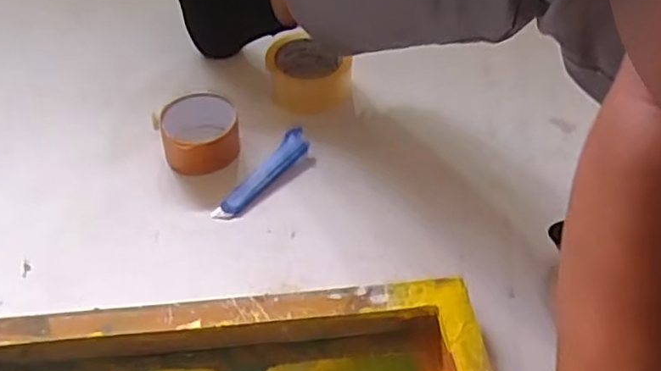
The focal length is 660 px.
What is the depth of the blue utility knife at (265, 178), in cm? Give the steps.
Opposite edges: (303, 130), (219, 219)
True size parallel to the image plane ≈ 13.0 cm
Size in pixels = √((303 − 219)² + (219 − 130)²) = 122 px
Depth = focal length × true size ÷ size in pixels = 660 × 13.0 ÷ 122 = 70.3 cm
